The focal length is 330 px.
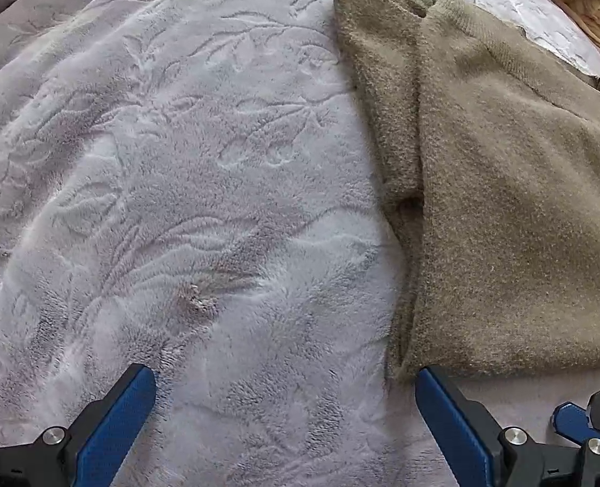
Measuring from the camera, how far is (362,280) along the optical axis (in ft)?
0.443

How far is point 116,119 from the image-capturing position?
0.137m

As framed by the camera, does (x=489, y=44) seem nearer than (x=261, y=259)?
No

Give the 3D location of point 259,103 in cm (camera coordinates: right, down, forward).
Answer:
(-1.9, -6.9, 15.0)

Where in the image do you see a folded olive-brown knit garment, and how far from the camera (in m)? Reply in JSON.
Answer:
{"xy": [527, 209], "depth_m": 0.145}

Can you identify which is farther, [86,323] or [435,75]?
[435,75]

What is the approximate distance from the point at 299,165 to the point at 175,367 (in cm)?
10.0

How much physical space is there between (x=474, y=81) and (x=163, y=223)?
0.201m

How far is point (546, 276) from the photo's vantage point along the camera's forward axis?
0.147 meters

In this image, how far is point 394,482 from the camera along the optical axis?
110 millimetres

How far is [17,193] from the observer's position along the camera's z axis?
0.120 m

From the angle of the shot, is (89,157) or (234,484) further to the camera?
(89,157)

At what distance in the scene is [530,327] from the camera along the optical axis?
13.7 cm

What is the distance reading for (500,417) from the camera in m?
0.125

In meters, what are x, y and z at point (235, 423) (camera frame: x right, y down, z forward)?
(-0.024, 0.068, 0.109)

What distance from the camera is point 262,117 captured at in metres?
0.148

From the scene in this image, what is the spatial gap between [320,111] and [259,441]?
0.498 feet

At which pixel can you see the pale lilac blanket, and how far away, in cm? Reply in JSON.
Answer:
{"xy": [155, 209], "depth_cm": 12.9}

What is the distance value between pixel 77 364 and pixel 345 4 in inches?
9.40
